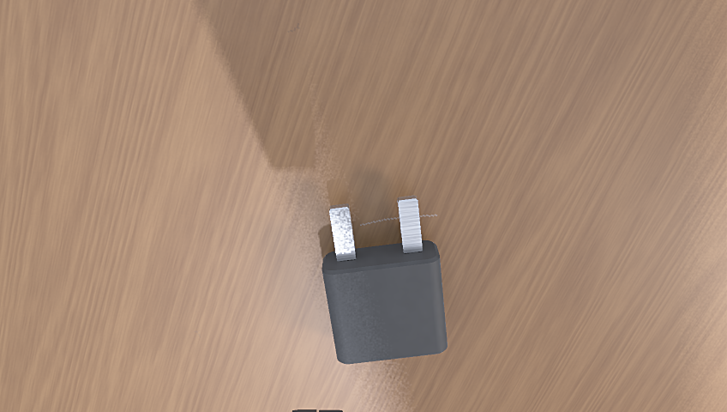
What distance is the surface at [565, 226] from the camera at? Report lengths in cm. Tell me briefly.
Close to 20.3cm.
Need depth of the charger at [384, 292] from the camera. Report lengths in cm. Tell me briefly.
The camera is 19.2cm from the charger at [384, 292].
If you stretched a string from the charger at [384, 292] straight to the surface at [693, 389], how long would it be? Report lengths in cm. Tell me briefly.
13.3cm or so.
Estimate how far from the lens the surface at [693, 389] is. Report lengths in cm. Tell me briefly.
The depth is 22.9cm.
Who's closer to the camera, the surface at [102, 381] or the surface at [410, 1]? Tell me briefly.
The surface at [410, 1] is closest.
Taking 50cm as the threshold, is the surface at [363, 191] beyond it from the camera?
nope
